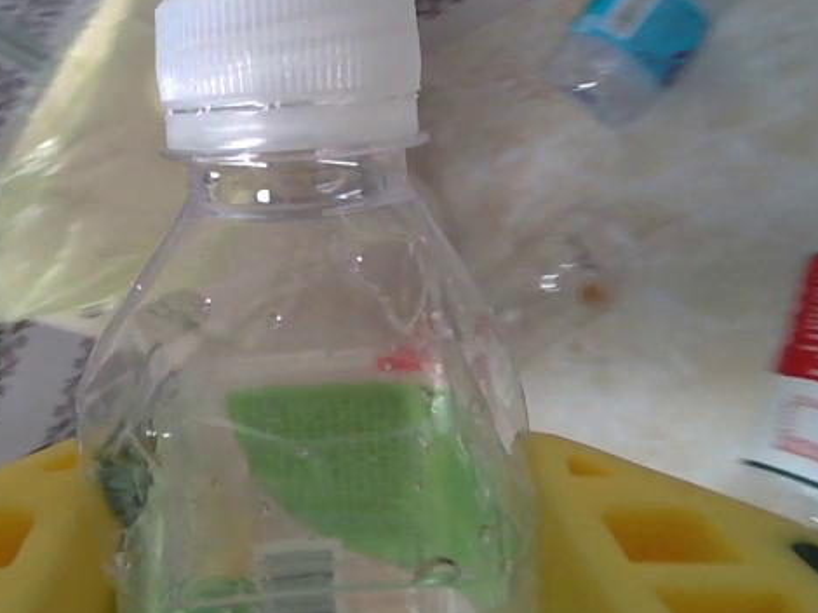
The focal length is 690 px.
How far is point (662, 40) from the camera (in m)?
0.412
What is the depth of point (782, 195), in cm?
35.6
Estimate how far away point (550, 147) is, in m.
0.508
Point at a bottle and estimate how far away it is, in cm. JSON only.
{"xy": [644, 25], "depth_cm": 41.0}
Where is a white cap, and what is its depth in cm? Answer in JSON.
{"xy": [277, 63], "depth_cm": 8.7}
